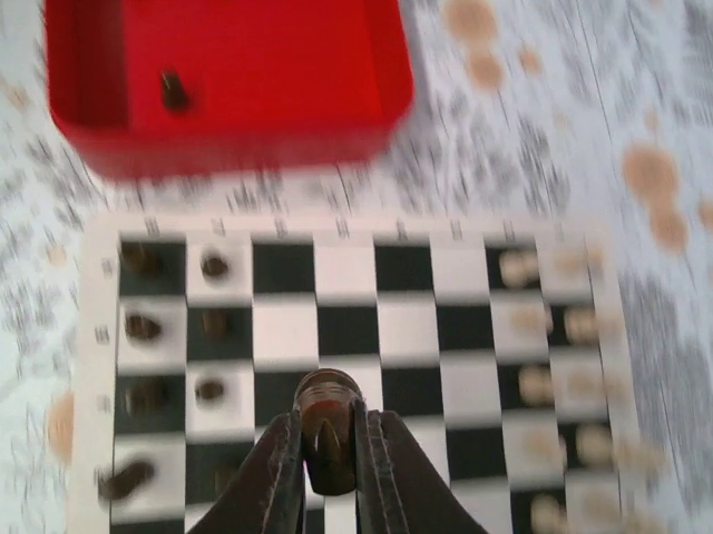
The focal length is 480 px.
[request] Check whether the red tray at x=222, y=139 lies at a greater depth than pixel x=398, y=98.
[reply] Nope.
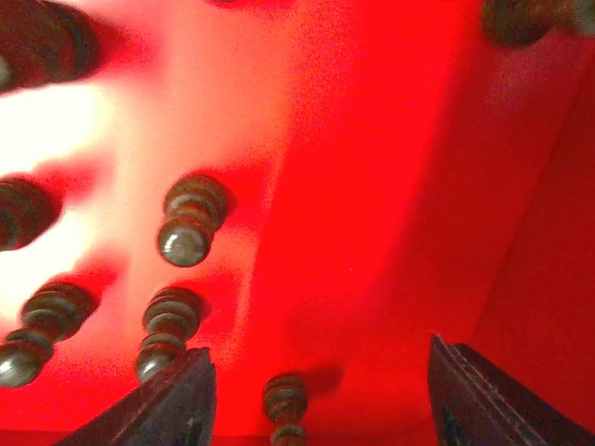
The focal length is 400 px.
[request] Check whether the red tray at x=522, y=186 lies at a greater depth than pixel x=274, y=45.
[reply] Yep.
